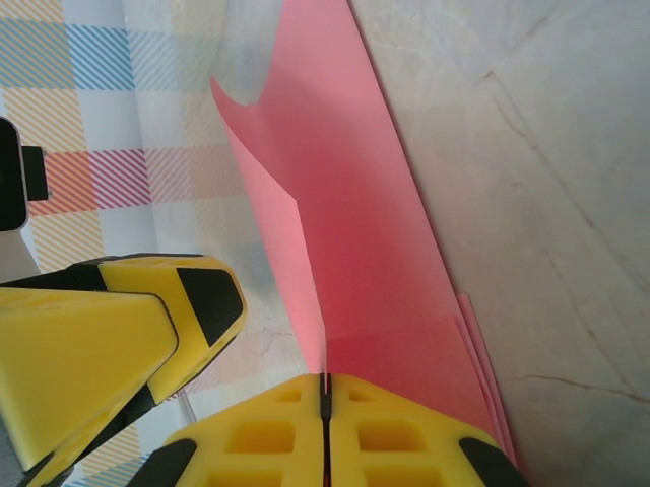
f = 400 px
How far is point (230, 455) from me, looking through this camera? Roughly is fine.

It's 58 mm away.

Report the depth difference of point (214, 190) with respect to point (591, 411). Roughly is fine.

My estimate is 184 mm.

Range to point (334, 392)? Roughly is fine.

I'd say 78 mm.

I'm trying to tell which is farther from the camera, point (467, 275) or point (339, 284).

Point (339, 284) is farther.

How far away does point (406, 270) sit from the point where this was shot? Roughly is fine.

90 mm, roughly.

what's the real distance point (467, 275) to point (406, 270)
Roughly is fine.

Somewhere around 14 mm.

